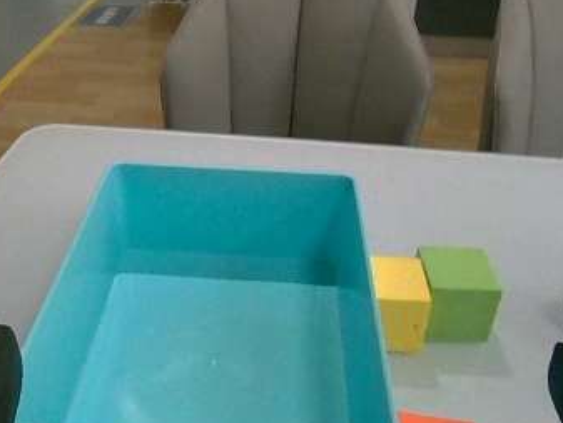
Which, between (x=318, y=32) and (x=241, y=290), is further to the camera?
(x=318, y=32)

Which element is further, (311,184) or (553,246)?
(553,246)

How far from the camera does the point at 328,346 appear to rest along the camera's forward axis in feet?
1.941

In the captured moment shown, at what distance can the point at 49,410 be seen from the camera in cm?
46.0

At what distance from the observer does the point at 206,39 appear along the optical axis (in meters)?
0.977

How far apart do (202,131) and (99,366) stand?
54.1 centimetres

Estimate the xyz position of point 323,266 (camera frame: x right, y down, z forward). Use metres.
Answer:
(0.041, 0.056, 0.684)

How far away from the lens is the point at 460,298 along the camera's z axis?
22.77 inches

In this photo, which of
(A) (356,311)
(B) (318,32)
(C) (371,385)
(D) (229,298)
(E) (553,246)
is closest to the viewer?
(C) (371,385)

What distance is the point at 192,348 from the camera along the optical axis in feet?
1.900

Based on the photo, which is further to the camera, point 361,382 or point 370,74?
point 370,74

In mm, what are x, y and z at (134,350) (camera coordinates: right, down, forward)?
(-128, 121, 572)

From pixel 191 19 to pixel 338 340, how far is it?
0.565 m

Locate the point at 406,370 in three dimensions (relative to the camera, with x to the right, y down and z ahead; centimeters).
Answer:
(10.5, 13.5, 57.9)

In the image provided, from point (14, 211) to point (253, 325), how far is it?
1.113ft

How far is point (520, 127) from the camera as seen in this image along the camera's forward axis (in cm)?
103.2

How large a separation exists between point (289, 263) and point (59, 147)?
1.364 feet

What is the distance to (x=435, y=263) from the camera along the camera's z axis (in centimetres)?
60.2

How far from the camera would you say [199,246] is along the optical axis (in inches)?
26.97

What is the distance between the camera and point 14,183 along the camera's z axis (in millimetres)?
818

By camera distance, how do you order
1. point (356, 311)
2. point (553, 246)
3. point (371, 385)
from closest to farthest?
point (371, 385), point (356, 311), point (553, 246)

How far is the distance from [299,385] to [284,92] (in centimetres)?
58.1

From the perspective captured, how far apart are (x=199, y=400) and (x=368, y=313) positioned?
154mm
